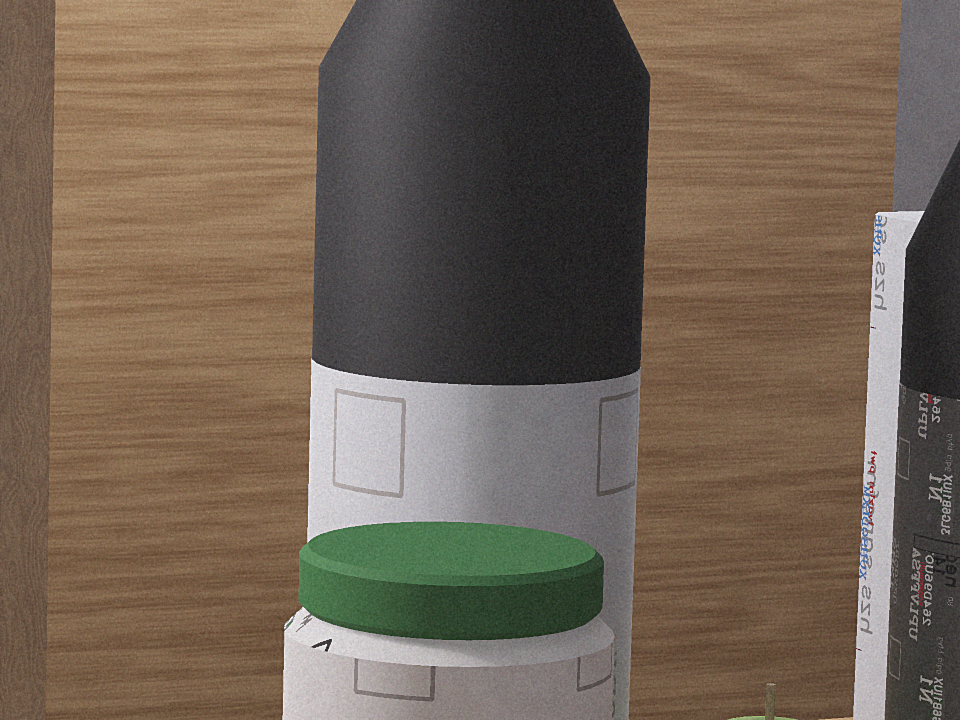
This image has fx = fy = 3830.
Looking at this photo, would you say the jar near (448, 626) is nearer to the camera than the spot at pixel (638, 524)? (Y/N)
Y.
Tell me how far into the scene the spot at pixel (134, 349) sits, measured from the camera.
About 246 centimeters.
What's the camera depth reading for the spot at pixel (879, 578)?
About 115 centimeters from the camera.
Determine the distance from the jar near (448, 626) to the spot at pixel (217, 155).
It's about 162 centimeters.
